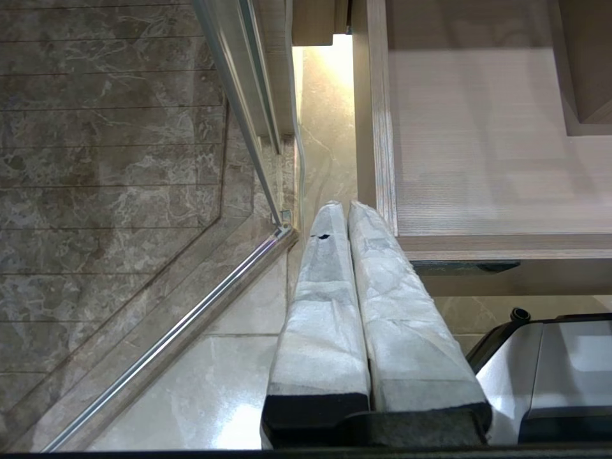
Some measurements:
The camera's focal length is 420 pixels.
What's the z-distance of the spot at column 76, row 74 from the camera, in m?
The z-distance from the camera to the spot at column 76, row 74 is 0.738 m.
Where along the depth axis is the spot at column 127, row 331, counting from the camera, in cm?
In camera coordinates, the spot at column 127, row 331 has a depth of 61.0 cm.
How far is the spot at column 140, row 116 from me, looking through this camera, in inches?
The distance from the camera to the spot at column 140, row 116 is 28.1 in.
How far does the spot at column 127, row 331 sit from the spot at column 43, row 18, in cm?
The 3D distance between the spot at column 43, row 18 and the spot at column 127, row 331 comes to 61.1 cm.
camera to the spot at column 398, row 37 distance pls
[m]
The spot at column 398, row 37 is at a depth of 0.483 m.
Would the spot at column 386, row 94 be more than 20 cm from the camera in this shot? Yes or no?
yes
